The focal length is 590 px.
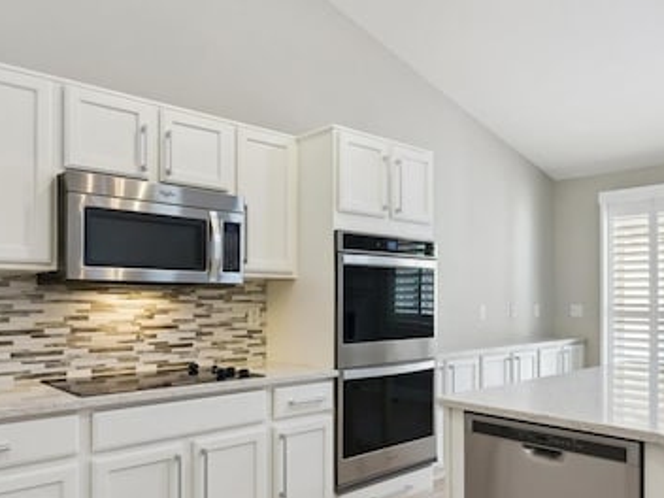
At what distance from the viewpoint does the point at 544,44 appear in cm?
374

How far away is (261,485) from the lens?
2606 millimetres

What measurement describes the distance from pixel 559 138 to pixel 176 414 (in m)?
3.95

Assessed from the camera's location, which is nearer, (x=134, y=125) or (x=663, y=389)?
(x=663, y=389)

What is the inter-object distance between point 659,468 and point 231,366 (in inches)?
86.4

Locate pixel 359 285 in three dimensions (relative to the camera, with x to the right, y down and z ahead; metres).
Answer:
(0.15, 0.20, 3.05)

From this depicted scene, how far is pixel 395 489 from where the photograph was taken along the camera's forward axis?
3.13 m

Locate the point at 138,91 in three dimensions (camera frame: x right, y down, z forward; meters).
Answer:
(-0.95, -0.78, 3.08)

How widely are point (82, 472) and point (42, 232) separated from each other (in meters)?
0.93

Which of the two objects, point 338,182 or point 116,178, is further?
point 338,182

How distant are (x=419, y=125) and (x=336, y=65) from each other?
0.83 meters

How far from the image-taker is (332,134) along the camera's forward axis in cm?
307

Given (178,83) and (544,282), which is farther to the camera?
(544,282)

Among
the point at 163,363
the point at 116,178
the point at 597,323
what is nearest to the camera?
the point at 116,178

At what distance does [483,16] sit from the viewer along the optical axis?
11.9 ft

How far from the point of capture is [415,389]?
325 centimetres

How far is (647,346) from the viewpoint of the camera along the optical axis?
4.84m

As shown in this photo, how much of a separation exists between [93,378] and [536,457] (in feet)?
6.48

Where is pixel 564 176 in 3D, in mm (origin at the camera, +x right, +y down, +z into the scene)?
(2275, -702, 5582)

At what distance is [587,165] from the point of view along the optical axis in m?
5.28

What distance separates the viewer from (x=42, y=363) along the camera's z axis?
2.66 meters

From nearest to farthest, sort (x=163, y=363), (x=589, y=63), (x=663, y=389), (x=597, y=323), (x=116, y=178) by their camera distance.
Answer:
1. (x=663, y=389)
2. (x=116, y=178)
3. (x=163, y=363)
4. (x=589, y=63)
5. (x=597, y=323)

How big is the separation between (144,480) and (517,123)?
3906 mm
